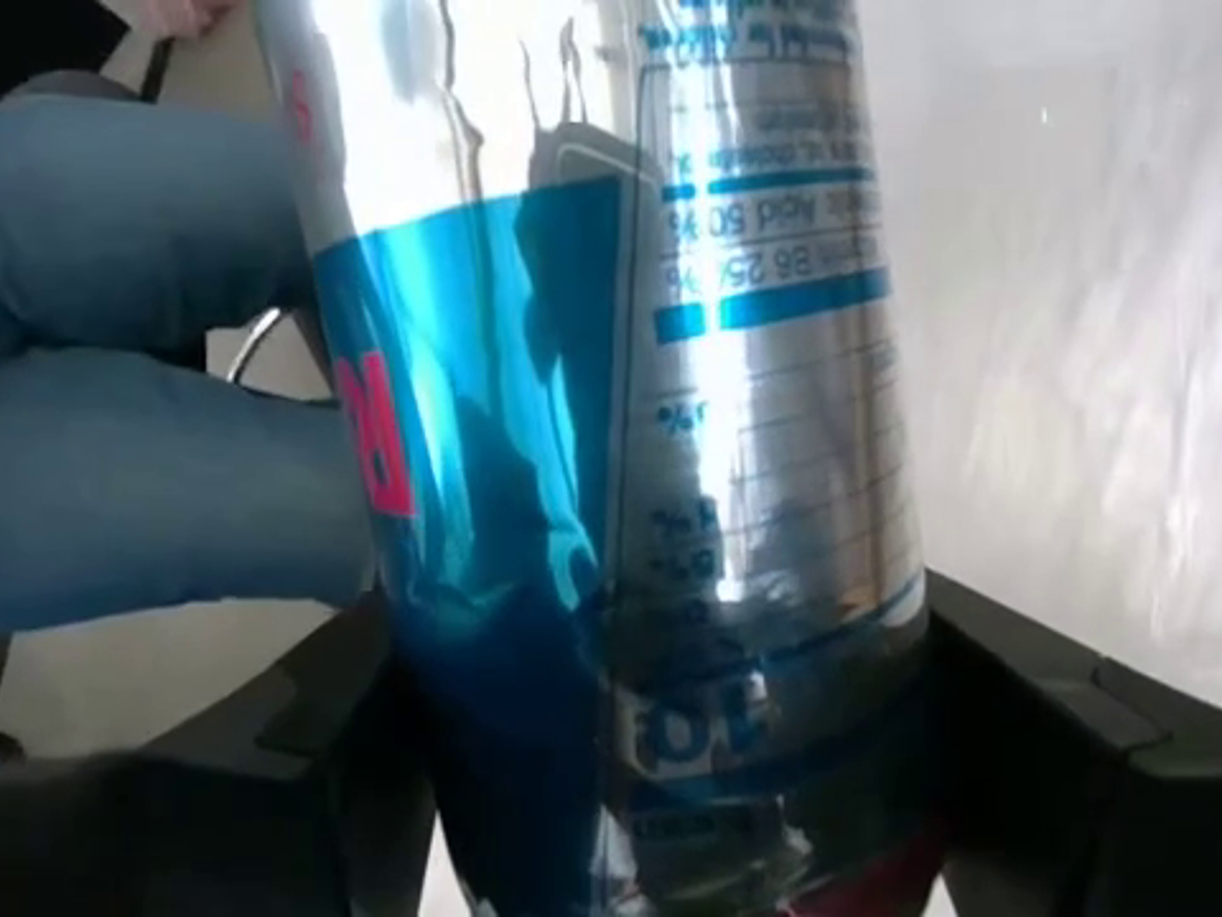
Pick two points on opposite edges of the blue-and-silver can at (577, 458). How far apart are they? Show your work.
Real size ≈ 4.9 cm
Opposite edges: (367, 483), (898, 420)
Size in the image = √((898 − 367)² + (483 − 420)²) = 535 px
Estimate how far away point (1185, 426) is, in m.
0.181
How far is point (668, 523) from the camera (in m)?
0.068
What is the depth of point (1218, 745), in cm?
5.8
